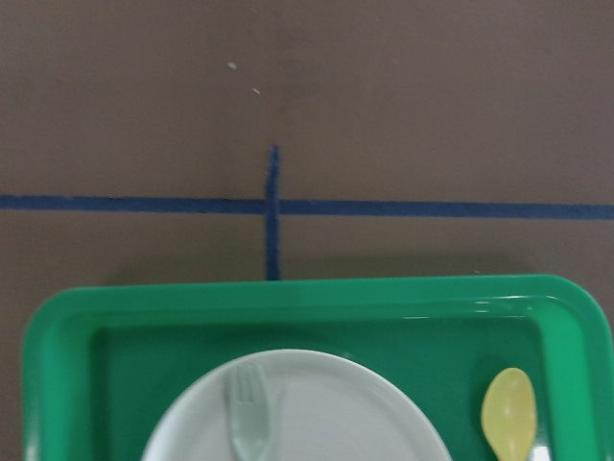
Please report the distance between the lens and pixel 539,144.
It's 29.6 cm away.
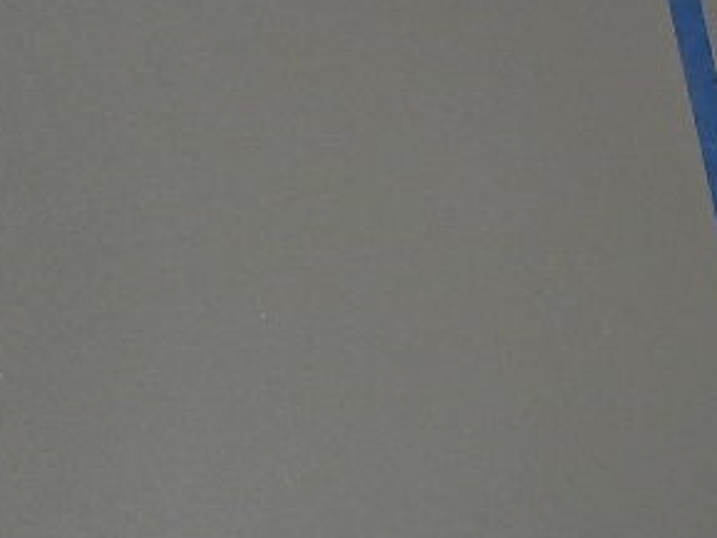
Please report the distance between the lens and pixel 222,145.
It's 37.5 cm away.
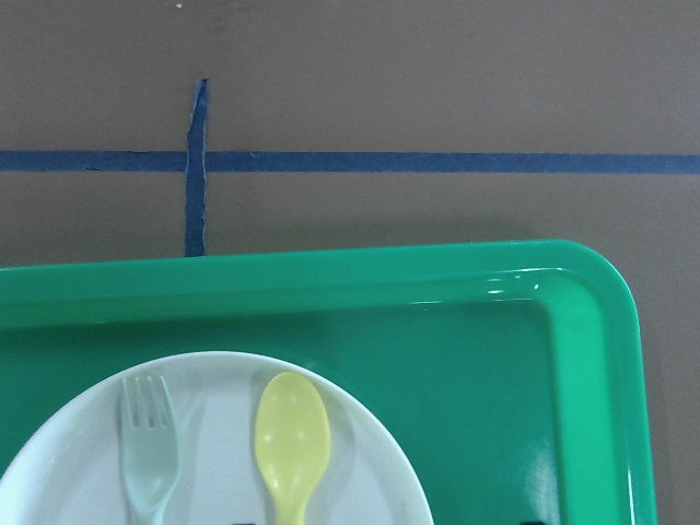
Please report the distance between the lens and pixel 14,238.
It's 23.0 cm away.
